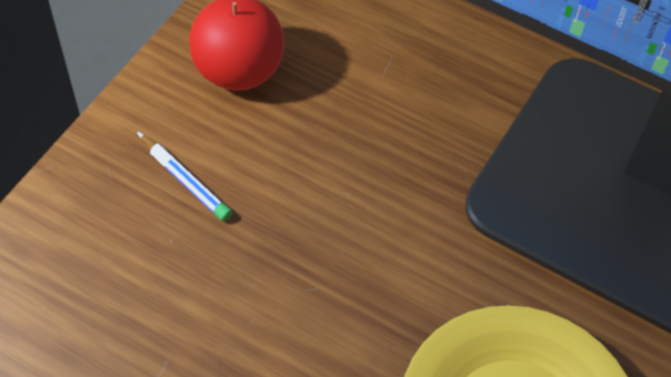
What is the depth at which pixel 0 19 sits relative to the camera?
3.883 feet

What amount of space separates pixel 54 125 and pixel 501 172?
0.810m

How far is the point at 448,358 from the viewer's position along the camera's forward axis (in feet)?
2.182

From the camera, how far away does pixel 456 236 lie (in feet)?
2.378

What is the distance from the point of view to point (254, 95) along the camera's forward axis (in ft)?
2.565

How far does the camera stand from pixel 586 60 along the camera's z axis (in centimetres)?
79.7

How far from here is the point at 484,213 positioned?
28.49 inches

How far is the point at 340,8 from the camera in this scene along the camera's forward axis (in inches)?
32.65

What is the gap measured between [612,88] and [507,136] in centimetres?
9.1

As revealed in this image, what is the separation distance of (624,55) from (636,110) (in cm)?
13.4

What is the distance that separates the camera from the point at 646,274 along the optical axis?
70.3 cm

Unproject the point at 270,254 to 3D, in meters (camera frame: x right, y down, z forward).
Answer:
(-0.043, 0.043, 0.712)

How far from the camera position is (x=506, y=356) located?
67.4 centimetres

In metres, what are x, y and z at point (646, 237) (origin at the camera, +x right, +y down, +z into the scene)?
(0.203, 0.032, 0.718)

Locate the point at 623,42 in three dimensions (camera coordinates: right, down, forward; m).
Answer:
(0.168, -0.085, 0.641)
